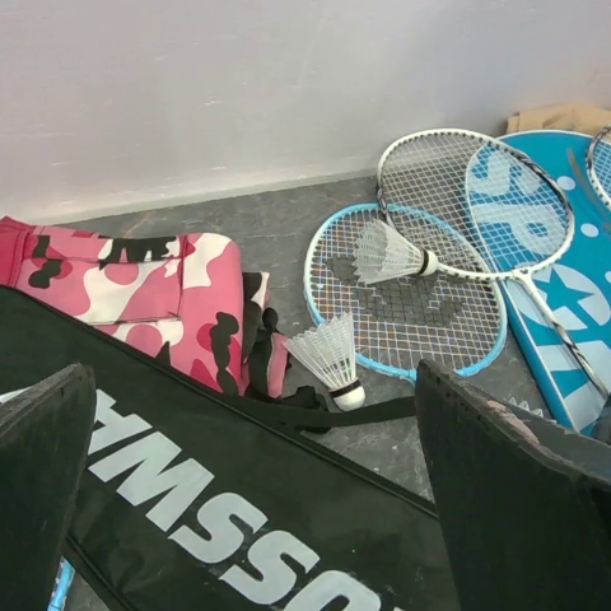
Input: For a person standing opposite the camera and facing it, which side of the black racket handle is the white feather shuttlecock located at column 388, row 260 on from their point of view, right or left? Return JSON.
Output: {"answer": "right"}
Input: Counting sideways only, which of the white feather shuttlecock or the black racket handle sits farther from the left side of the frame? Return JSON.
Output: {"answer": "the black racket handle"}
